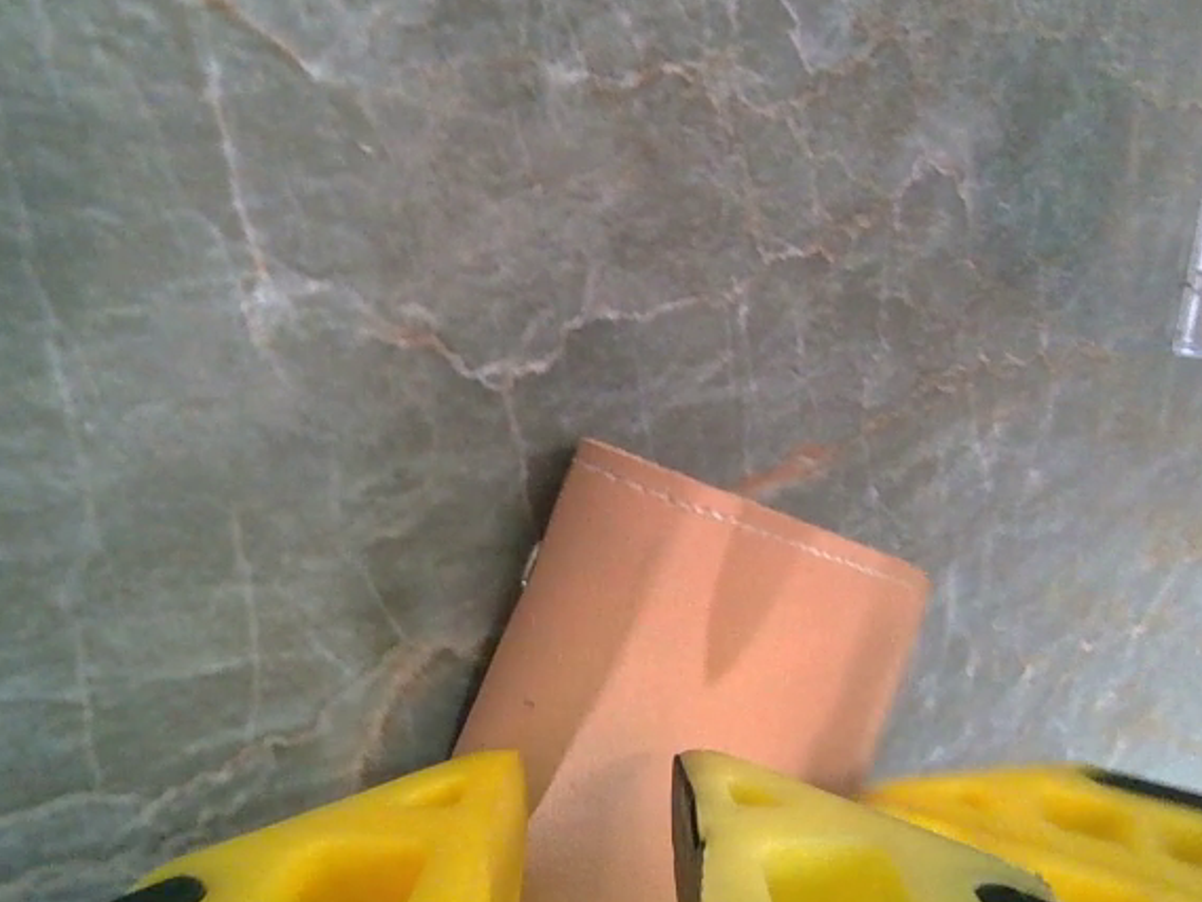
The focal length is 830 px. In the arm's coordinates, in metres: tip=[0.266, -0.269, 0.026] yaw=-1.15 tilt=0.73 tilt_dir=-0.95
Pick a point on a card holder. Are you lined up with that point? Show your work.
Card holder: at (729, 617)
Spot straight below the gripper: (604, 799)
Error right in the picture ≈ 0.015 m
Error up in the picture ≈ 0.019 m
Picture right, in the arm's axes = (cos(yaw), sin(yaw)) = (cos(-1.15), sin(-1.15)) = (0.408, -0.913)
Picture up, in the arm's axes = (-sin(yaw), cos(yaw)) = (0.913, 0.408)
Move = error right · picture right + error up · picture up = 0.015 · (0.408, -0.913) + 0.019 · (0.913, 0.408) = (0.023, -0.006) m
New position = tip + move = (0.266, -0.269) + (0.023, -0.006) = (0.289, -0.275) m
Length of the move = √(0.023² + (-0.006)²) = 0.024 m
Lined up (within 0.02 m)? 0.024 ≥ 0.02, so no
